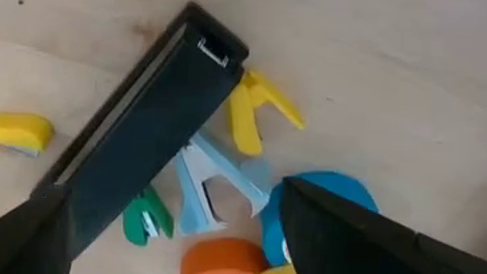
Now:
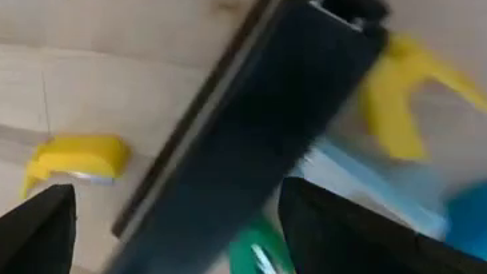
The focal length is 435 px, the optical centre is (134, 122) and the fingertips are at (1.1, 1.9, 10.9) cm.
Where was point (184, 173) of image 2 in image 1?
[100, 155]
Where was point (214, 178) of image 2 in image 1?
[122, 155]
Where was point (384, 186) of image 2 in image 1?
[234, 171]
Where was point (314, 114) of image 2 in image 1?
[193, 119]
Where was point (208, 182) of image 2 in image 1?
[118, 158]
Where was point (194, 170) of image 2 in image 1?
[108, 153]
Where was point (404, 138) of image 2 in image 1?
[251, 140]
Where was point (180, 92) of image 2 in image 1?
[99, 89]
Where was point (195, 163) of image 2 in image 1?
[110, 148]
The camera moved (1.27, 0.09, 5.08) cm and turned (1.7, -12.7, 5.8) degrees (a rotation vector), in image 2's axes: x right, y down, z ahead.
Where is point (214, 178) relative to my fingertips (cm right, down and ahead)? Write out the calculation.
Match in image 1: (122, 155)
Lens distortion: small
With the camera's turn undone = (122, 155) rotated by (-1.7, 12.7, -5.8) degrees = (224, 165)
Parallax in y = 165 - 178 = -13 px
Pixels from centre = 165 - 122 = 43 px
Depth = (focal length * move down - pixels from centre * move ahead) / parallax = (435 * 0.09 - 43 * 5.08) / (-13) = (39.15 - 218.44) / (-13) = -179.29 / (-13) = 13.8 cm
Right of the camera = (x - centre x) * depth / focal length = (214 - 134) * 13.8 / 435 = 2.5 cm
Down from the camera = (y - centre y) * depth / focal length = (178 - 122) * 13.8 / 435 = 1.8 cm
From the fingertips = (right, down, depth) - fingertips = (2.5, 1.8, 13.8) - (1.1, 1.9, 10.9) = (1.4, -0.1, 2.9) cm
Between the fingers? no
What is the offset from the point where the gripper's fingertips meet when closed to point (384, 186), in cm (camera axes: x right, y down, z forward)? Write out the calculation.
Match in image 1: (234, 171)
Lens distortion: small, but there's too little parallax to triangulate reliably
Depth by eye: about 14.8 cm
Right of the camera = (x - centre x) * depth / focal length = (384 - 134) * 14.8 / 435 = 8.5 cm
Down from the camera = (y - centre y) * depth / focal length = (186 - 122) * 14.8 / 435 = 2.2 cm
From the fingertips = (right, down, depth) - fingertips = (8.5, 2.2, 14.8) - (1.1, 1.9, 10.9) = (7.4, 0.3, 3.9) cm
Between the fingers? no
